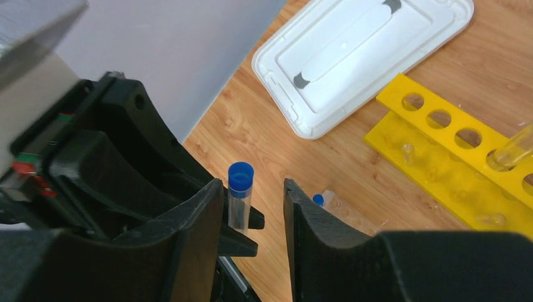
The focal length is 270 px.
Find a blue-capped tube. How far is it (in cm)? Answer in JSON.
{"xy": [241, 170], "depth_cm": 13.4}
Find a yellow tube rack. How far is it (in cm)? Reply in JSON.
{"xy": [456, 152], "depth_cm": 26.2}
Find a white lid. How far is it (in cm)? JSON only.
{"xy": [350, 42], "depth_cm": 43.9}
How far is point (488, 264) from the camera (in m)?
0.03
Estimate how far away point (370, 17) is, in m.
0.43
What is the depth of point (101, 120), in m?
0.13
